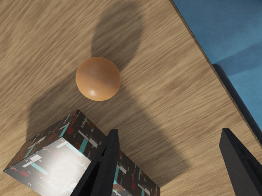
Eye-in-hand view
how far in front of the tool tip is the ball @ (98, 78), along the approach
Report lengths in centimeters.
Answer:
Approximately 6.3cm.
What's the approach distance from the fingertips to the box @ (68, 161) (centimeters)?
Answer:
5.7cm or so.
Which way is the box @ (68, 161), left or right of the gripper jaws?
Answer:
From what I can see, left.
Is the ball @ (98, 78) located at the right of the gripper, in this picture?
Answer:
no
